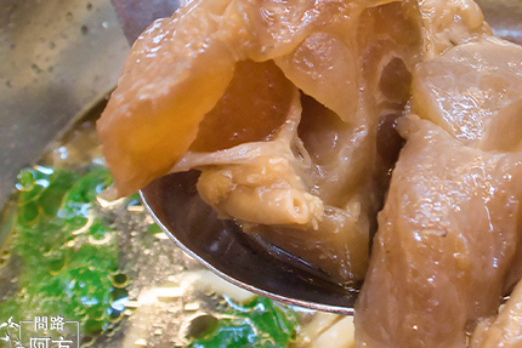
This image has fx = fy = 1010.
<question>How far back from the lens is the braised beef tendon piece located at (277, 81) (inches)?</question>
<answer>Maybe 6 in.</answer>
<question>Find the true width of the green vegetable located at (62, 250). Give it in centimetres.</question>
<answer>3 cm, roughly.</answer>
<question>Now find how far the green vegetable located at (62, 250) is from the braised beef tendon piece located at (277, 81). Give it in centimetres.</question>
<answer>~7 cm</answer>
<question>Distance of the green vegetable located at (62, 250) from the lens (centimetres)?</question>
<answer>Looks like 19 cm.</answer>
